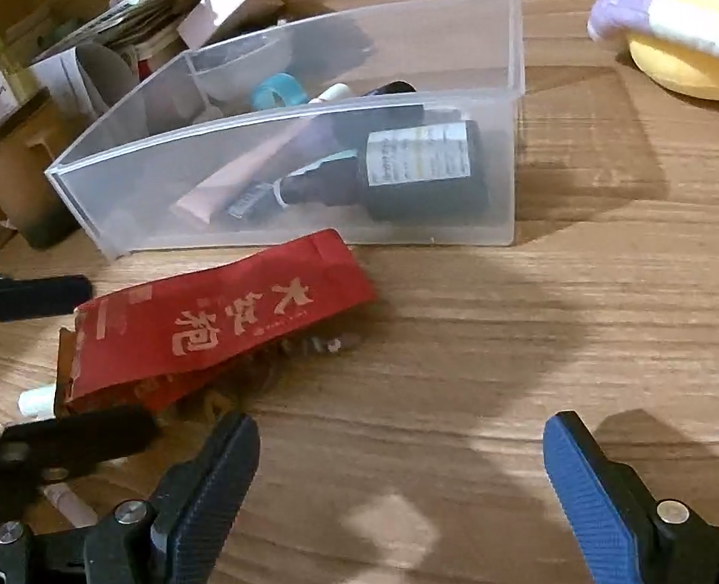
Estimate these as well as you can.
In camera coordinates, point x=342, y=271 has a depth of 17.6cm.
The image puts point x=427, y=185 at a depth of 17.6cm.
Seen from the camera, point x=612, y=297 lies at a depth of 15.6cm.
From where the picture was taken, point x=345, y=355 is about 17.4cm away.
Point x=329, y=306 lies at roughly 16.5cm from the camera.
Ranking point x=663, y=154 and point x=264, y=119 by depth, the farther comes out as point x=663, y=154.
